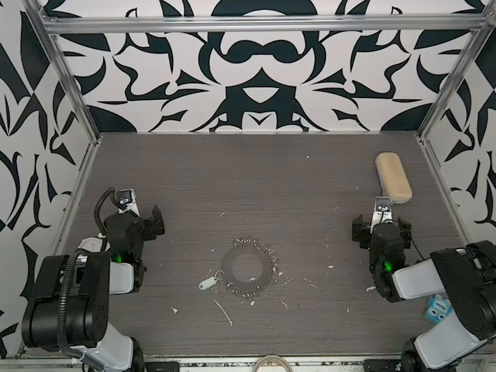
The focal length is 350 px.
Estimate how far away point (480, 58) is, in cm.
101.1
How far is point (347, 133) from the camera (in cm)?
125.9
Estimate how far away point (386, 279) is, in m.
0.730
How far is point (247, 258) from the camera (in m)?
0.937
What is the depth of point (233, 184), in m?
1.131
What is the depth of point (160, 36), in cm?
98.2
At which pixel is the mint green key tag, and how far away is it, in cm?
(205, 283), 89.2 cm
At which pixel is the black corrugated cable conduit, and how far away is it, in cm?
(62, 294), 43.1 cm
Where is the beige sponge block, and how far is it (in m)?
(395, 184), 1.059 m
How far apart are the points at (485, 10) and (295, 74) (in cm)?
52.7
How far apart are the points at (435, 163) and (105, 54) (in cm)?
113.4
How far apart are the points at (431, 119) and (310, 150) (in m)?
0.421
